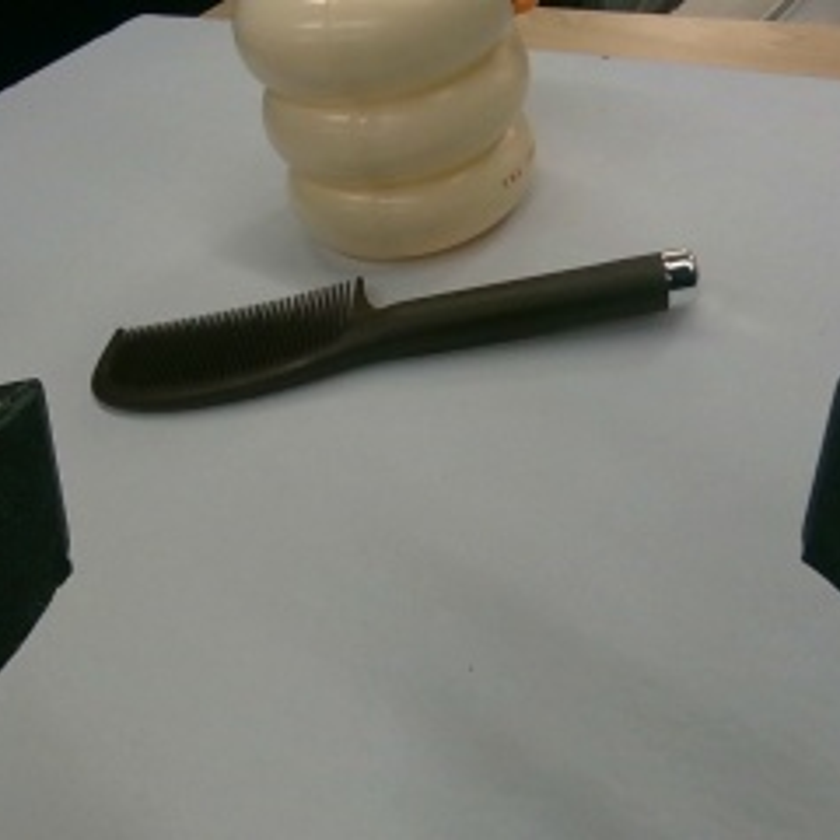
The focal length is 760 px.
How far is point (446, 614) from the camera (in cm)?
19.3
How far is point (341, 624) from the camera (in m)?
0.197
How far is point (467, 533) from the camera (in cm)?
20.8
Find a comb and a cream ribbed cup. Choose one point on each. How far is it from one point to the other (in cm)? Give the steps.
Comb: pixel (376, 334), depth ≈ 25.8 cm
Cream ribbed cup: pixel (393, 131), depth ≈ 25.8 cm
Gap across the image ≈ 6.9 cm
Depth gap = 25.8 - 25.8 = 0.0 cm
Distance = √(gap across the image² + depth gap²) = √(6.9² + 0.0²) = 6.9 cm
